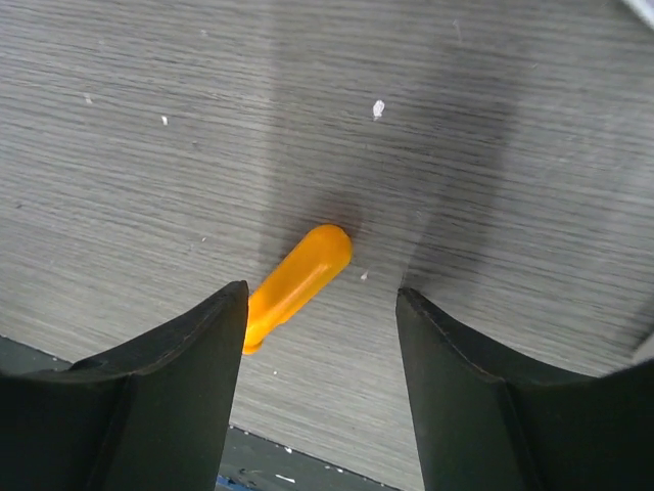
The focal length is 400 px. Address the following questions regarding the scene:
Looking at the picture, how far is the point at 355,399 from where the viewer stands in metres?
0.19

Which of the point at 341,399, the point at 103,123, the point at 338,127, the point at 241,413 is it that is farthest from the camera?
the point at 241,413

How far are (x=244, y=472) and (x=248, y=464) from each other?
1.1cm

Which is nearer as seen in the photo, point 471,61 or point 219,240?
point 471,61

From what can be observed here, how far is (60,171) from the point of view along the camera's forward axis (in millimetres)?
177

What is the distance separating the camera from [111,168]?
0.17 metres

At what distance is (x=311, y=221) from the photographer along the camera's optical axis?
14.9cm

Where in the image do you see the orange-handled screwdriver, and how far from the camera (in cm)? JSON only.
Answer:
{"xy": [296, 276], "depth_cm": 14.4}

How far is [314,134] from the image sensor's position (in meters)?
0.13

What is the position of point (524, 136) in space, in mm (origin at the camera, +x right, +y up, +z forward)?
(56, 31, 113)

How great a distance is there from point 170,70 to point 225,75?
22mm

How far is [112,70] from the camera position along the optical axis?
144mm

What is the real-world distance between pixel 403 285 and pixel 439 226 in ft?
0.09

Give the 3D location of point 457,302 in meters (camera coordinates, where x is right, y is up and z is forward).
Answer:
(0.047, -0.021, 0.146)

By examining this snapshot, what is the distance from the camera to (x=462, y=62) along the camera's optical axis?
0.358 feet

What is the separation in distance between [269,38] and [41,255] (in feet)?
0.58

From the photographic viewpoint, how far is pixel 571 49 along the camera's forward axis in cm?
10.0

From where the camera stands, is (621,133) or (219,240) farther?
(219,240)
